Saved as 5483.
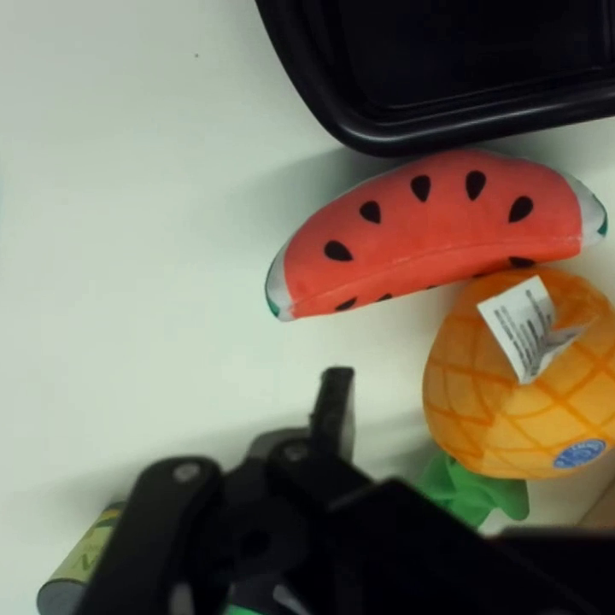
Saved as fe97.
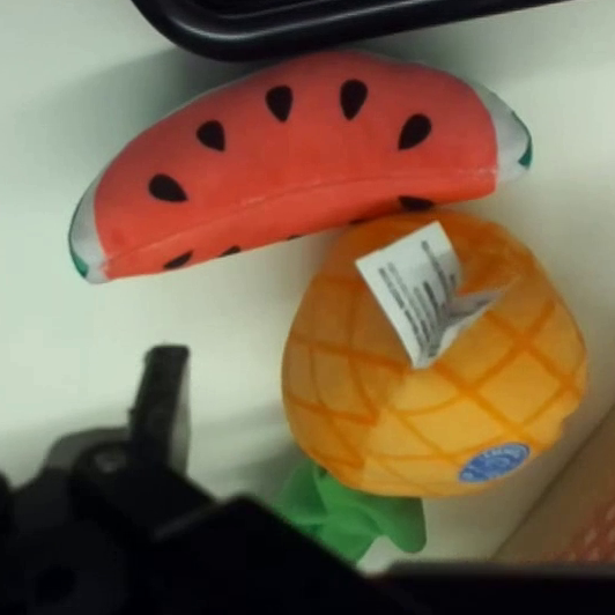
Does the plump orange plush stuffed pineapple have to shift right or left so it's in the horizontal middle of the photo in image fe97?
Left
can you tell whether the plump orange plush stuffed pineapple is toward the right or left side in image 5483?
Right
